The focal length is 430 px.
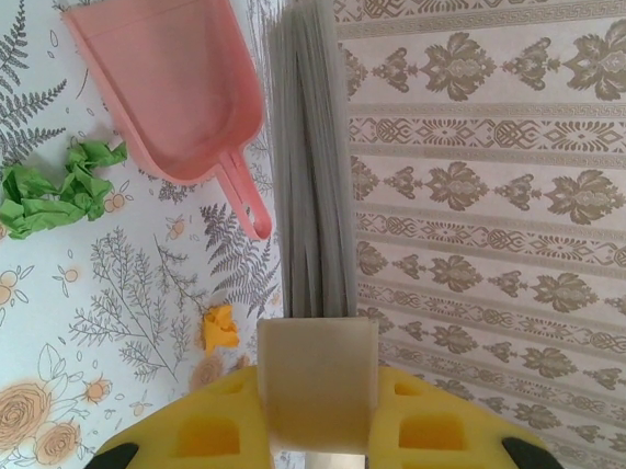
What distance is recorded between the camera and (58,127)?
25.4 centimetres

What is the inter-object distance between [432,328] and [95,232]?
547mm

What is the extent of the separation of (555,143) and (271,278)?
333 millimetres

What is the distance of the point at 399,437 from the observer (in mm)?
65

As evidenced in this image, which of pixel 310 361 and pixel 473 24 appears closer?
pixel 310 361

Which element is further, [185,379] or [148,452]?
[185,379]

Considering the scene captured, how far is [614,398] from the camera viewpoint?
0.599m

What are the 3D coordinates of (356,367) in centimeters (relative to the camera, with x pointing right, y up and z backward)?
(0.8, -2.3, -7.5)

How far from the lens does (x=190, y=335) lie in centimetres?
37.9

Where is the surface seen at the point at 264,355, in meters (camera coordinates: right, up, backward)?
(-0.009, -0.022, -0.077)

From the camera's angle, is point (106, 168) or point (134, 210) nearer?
point (106, 168)

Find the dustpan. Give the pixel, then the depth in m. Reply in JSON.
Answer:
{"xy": [177, 82], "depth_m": 0.323}

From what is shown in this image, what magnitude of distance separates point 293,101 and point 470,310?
23.87 inches

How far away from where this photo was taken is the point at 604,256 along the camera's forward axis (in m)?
0.485

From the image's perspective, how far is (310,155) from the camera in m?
0.086

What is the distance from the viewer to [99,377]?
0.303m

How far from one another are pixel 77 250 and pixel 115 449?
0.812ft

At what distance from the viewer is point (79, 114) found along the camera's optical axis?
26.3 cm
